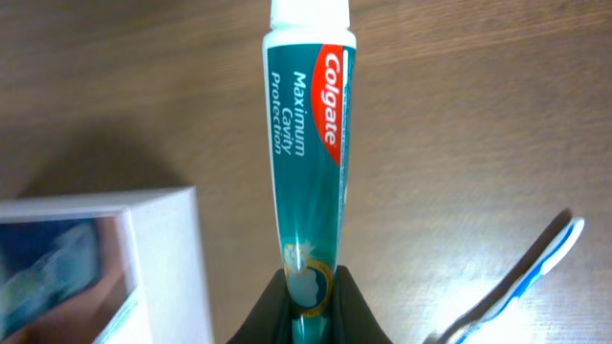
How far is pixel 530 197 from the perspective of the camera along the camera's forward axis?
0.251m

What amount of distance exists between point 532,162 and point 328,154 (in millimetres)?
252

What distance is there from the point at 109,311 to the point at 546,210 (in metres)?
0.407

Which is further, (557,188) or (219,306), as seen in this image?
(219,306)

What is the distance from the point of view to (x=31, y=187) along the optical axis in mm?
302

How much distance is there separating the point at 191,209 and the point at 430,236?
209mm

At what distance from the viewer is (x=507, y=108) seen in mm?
247

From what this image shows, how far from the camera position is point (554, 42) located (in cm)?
23.9

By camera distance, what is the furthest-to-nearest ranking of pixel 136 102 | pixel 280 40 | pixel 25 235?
1. pixel 136 102
2. pixel 25 235
3. pixel 280 40

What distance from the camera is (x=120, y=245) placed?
11.68 inches

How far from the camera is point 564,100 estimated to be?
0.242 meters

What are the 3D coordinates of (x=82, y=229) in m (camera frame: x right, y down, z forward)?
(-0.194, 0.052, 0.270)

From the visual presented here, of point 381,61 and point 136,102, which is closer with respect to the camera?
point 381,61

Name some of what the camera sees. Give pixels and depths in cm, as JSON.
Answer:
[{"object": "toothpaste tube", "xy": [308, 143], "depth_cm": 7.1}, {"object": "toothbrush", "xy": [535, 277], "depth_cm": 25.4}]

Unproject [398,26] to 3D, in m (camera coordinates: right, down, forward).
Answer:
(0.077, -0.118, 0.251)

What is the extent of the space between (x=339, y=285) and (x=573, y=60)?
0.924 feet

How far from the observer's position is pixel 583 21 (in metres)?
0.236

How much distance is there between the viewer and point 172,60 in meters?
0.275
